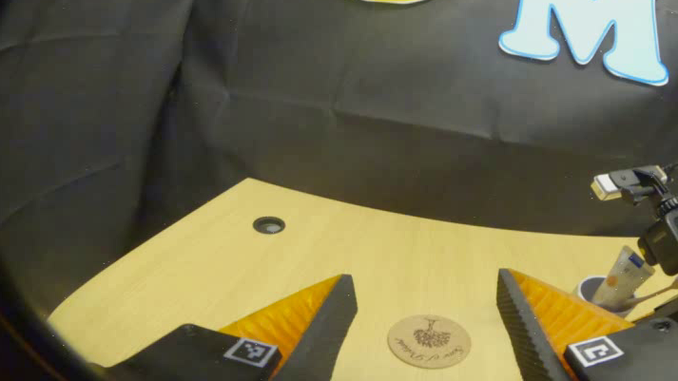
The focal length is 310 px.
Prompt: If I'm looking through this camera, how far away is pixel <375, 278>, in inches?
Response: ~18.4 in

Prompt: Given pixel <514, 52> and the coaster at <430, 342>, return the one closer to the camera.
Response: the coaster at <430, 342>

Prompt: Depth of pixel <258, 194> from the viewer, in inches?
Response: ~28.1 in

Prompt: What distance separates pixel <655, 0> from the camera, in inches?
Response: ~10.6 in

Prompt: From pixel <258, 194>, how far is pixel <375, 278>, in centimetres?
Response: ~37.5 cm

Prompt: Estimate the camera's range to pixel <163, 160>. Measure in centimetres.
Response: ~92.9 cm

